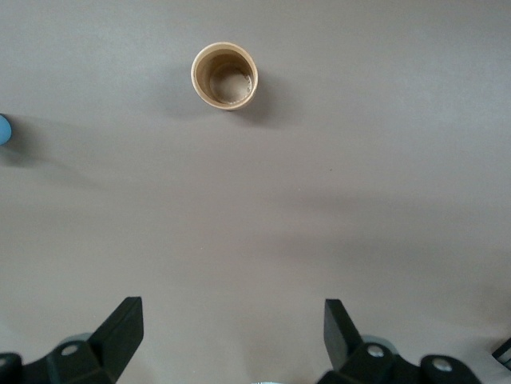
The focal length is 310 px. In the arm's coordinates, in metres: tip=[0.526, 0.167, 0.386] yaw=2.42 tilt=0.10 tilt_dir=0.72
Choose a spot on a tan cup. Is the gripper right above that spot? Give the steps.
Tan cup: pixel (224, 71)
Spot straight below the gripper: (251, 179)
Error right in the picture ≈ -0.041 m
Error up in the picture ≈ 0.175 m
Picture right, in the arm's axes = (cos(yaw), sin(yaw)) = (cos(2.42), sin(2.42)) = (-0.751, 0.661)
Picture up, in the arm's axes = (-sin(yaw), cos(yaw)) = (-0.661, -0.751)
Move = error right * picture right + error up * picture up = -0.041 * (-0.751, 0.661) + 0.175 * (-0.661, -0.751) = (-0.085, -0.159) m
Goal = tip + move = (0.526, 0.167) + (-0.085, -0.159) = (0.441, 0.008) m
Distance to move = sqrt((-0.085)^2 + (-0.159)^2) = 0.180 m
Lined up (within 0.02 m)? 0.180 >= 0.02, so no
